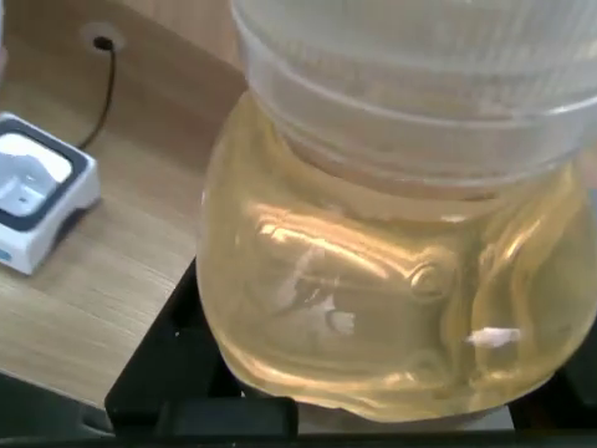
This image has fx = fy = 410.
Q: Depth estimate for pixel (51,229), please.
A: 14.6 in
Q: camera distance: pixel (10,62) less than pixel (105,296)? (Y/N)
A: N
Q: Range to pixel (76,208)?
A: 15.6 in
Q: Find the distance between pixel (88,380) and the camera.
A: 13.9 in
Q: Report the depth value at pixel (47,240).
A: 14.7 in
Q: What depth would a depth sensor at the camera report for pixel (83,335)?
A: 14.4 in
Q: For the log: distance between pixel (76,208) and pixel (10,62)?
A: 7.3 in
